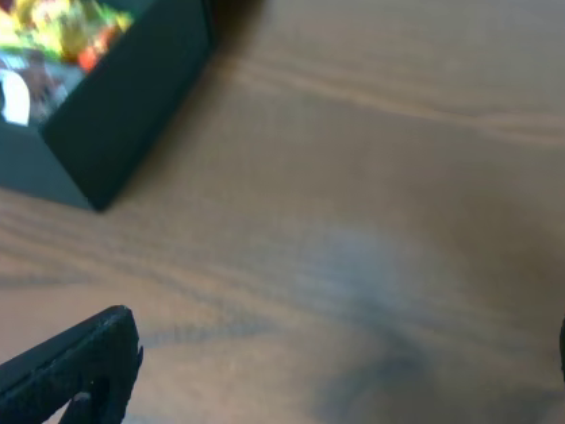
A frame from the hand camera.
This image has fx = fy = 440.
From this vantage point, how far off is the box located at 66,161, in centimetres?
Approximately 22.8 cm.
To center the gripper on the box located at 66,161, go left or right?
I'm going with left.
